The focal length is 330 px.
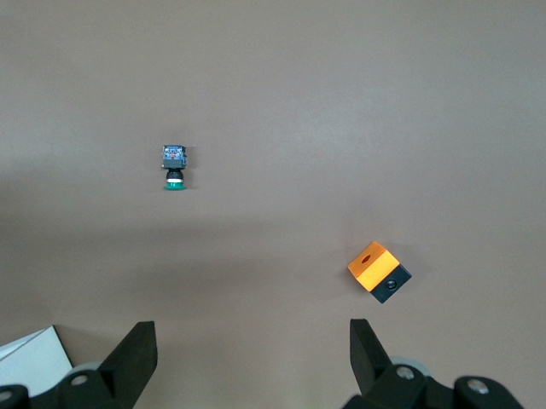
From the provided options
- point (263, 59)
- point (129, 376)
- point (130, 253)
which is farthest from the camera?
point (130, 253)

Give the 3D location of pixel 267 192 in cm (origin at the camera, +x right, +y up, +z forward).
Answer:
(-1.4, 2.6, 62.4)

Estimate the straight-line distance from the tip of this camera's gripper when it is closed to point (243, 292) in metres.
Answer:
0.499

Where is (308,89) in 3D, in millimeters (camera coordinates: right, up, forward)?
(61, 212, 602)

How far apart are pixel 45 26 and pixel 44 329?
1.882 feet

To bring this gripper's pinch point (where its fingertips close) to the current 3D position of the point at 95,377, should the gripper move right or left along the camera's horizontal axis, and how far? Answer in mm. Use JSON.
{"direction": "left", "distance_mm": 48}

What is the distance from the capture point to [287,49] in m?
0.594

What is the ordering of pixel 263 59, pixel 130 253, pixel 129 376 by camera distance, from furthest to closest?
pixel 130 253
pixel 263 59
pixel 129 376

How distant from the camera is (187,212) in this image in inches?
24.80

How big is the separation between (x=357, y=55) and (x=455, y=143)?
0.244 metres

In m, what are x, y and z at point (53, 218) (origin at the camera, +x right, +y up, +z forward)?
(-0.429, -0.025, 0.633)

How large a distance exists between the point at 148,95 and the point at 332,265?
47.1 cm

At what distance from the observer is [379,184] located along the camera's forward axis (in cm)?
62.0

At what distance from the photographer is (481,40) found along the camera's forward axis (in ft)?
1.933

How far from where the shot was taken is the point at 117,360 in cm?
11.7

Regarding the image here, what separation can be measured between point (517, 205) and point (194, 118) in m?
0.630

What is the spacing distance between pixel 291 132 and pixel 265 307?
0.342 m

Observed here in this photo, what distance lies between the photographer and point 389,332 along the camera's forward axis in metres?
0.655

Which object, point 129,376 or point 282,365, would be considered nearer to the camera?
point 129,376

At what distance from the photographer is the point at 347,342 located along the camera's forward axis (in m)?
0.659

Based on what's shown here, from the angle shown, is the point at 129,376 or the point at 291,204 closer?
the point at 129,376

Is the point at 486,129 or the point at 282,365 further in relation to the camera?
the point at 282,365

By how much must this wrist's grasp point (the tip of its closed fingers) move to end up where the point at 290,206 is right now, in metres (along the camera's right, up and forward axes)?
(0.040, 0.058, 0.463)

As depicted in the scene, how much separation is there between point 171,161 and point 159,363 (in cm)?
41.1

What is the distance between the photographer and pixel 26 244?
2.095ft

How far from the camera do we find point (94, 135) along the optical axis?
2.017 ft

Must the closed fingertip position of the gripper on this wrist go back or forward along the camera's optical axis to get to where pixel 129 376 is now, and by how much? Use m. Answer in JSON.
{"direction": "back", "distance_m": 0.041}
